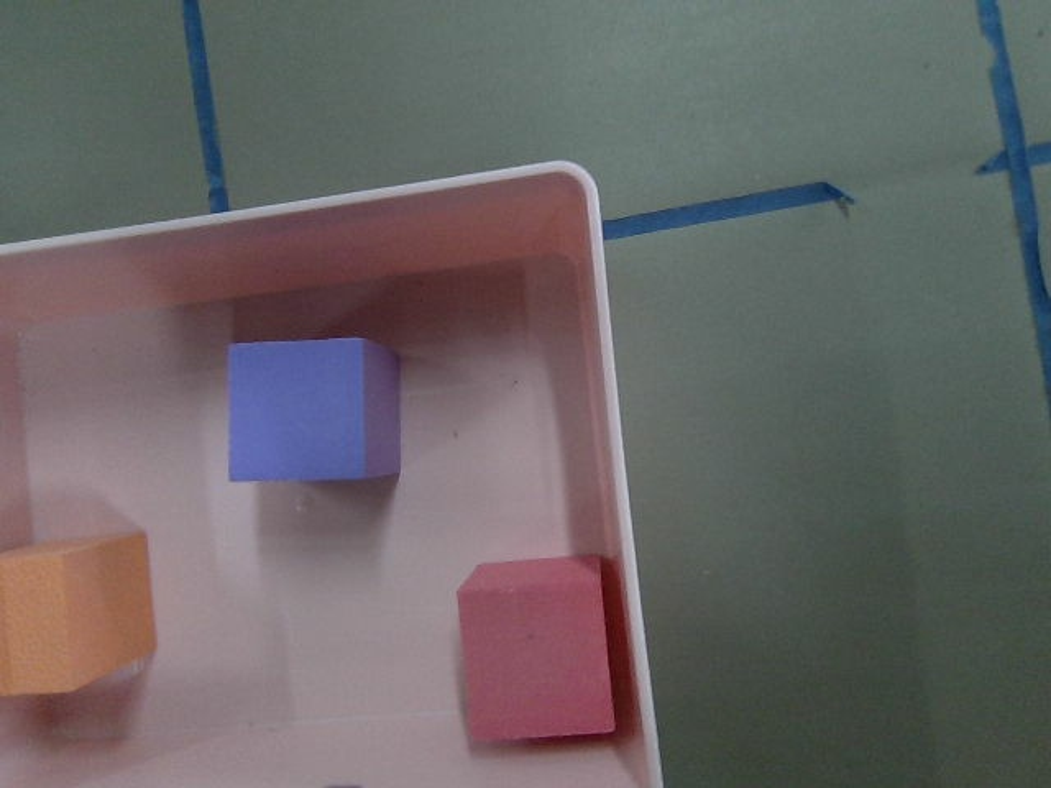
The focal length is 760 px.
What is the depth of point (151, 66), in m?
0.412
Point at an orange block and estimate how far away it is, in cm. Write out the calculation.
Pixel: (74, 598)
Opposite edges: (66, 543), (80, 686)
Span in pixels = sqrt((80 - 66)**2 + (686 - 543)**2) = 144 px
Physical span ~ 6.5 cm
Distance = focal length * physical span / span in pixels = 760 * 6.5 / 144 = 34.3 cm
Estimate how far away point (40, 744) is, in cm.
39.3
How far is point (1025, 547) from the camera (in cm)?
35.9
